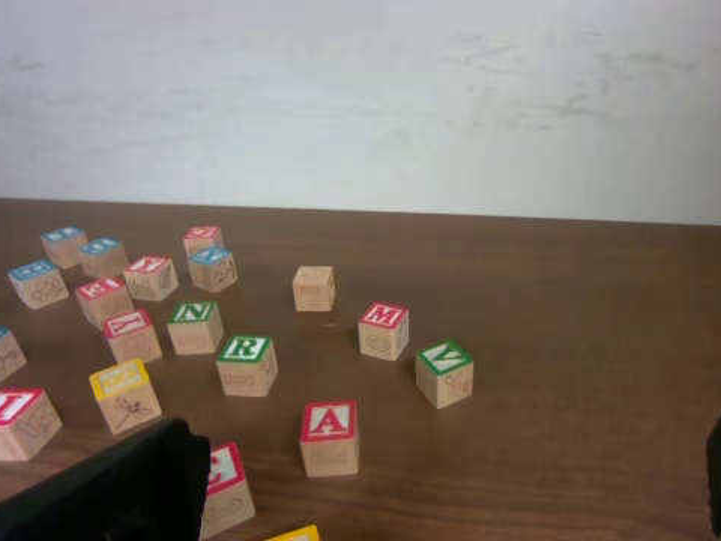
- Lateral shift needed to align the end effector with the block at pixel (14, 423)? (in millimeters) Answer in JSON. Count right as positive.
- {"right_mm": -245}
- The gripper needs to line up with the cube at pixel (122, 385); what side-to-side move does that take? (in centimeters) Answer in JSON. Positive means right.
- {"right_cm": -19.9}
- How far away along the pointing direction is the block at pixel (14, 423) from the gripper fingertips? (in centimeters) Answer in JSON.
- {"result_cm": 14.5}
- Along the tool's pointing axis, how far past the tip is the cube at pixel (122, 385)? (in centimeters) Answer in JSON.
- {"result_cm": 17.6}
